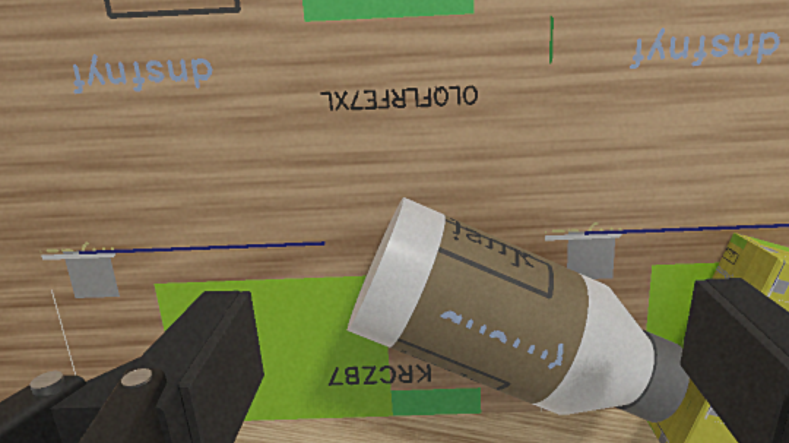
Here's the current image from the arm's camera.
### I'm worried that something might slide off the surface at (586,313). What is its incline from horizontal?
49°.

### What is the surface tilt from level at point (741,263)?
90°.

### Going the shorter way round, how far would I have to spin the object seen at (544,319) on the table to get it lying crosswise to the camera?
23°.

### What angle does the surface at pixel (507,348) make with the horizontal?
1°.

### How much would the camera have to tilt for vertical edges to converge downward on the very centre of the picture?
18°.

